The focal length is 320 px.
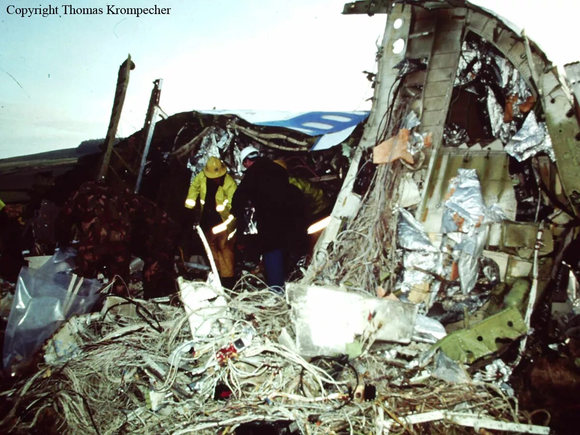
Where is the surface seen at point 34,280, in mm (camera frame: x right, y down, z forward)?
(-3027, 747, 3818)

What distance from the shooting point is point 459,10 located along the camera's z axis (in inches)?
163

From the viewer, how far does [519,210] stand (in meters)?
3.87

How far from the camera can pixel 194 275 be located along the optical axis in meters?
5.74

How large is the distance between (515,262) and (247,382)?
3223mm

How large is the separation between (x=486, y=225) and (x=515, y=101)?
1.57 metres

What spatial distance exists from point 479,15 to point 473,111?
115cm

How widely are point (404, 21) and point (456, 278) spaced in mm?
3566

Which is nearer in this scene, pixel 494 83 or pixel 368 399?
pixel 368 399

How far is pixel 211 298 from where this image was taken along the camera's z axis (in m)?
3.57

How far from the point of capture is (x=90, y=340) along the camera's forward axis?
3.50 m

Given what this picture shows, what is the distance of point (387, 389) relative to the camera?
285 cm

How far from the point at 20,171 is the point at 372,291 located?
1198 cm

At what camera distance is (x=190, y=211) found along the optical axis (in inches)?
247

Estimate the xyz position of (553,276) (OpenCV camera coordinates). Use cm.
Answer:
(285, 63, 348)

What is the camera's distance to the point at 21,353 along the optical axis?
136 inches

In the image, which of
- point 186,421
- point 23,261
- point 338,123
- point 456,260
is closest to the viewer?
point 186,421

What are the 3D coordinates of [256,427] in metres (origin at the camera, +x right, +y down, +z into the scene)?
(-0.25, 1.59, 2.44)

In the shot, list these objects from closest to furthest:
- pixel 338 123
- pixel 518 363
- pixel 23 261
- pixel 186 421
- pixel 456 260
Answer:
pixel 186 421, pixel 518 363, pixel 456 260, pixel 23 261, pixel 338 123

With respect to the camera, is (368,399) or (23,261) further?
(23,261)

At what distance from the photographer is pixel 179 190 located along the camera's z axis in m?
6.31

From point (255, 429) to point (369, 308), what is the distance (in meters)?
1.46

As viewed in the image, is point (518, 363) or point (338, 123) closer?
point (518, 363)
